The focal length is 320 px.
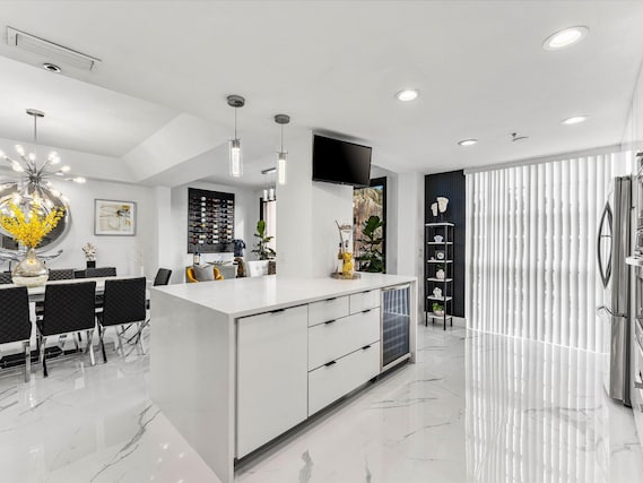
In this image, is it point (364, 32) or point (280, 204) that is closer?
point (364, 32)

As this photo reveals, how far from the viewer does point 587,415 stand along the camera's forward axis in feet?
7.99

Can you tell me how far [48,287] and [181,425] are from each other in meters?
2.04

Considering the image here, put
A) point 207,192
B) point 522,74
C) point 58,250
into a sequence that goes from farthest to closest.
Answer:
point 207,192 > point 58,250 > point 522,74

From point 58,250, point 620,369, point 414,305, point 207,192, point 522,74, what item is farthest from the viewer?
point 207,192

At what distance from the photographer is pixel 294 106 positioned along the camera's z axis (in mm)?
2549

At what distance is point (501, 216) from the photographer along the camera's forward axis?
4.53m

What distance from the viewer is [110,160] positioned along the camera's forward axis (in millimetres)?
5440

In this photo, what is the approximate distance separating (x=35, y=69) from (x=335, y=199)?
9.29ft

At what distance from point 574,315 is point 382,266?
93.4 inches

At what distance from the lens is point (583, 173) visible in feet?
12.9

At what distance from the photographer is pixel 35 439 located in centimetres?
195

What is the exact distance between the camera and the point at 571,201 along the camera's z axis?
157 inches

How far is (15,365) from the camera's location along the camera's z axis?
10.1 ft

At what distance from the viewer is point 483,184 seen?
15.5 feet

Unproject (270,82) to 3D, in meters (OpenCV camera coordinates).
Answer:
(-0.35, -1.08, 2.16)

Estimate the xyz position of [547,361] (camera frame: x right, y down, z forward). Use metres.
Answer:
(2.38, 1.27, 3.52)

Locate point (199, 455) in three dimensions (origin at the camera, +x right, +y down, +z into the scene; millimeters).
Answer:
(-724, 1262, 1863)

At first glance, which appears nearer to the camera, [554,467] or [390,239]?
[554,467]

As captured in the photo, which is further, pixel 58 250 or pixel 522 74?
pixel 58 250

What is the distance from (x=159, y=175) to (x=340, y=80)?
4.08 m

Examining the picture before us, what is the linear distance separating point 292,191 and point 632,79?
8.64 ft

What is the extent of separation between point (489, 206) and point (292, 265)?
309 centimetres
